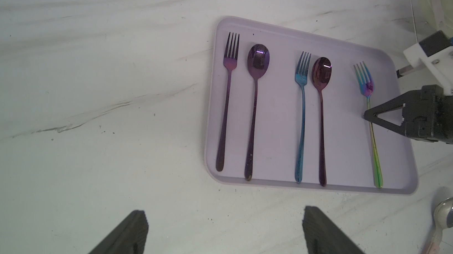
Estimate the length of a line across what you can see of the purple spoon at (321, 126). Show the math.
Actual size ≈ 20.9 cm
Edge pixels: (321, 57), (321, 185)
Size in the image = 185 - 57 = 128 px
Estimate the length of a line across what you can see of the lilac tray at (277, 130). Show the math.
Actual size ≈ 27.5 cm
Edge pixels: (310, 188), (320, 36)
Size in the image = √((320 - 310)² + (188 - 36)²) = 152 px
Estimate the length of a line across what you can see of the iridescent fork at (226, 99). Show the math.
Actual size ≈ 22.3 cm
Edge pixels: (220, 171), (232, 33)
Size in the image = √((232 - 220)² + (171 - 33)²) = 139 px
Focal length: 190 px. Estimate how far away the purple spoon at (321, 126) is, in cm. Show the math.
Distance = focal length · actual size / size in the image = 190 · 20.9 / 128 = 31.0 cm
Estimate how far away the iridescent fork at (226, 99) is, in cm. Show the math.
Distance = focal length · actual size / size in the image = 190 · 22.3 / 139 = 30.5 cm
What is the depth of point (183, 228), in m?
0.245
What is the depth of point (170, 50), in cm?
30.6
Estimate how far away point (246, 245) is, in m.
0.256
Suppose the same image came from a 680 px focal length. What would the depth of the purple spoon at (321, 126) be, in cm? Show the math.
Distance = focal length · actual size / size in the image = 680 · 20.9 / 128 = 111.0 cm
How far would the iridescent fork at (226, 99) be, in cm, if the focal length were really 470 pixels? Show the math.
Distance = focal length · actual size / size in the image = 470 · 22.3 / 139 = 75.4 cm
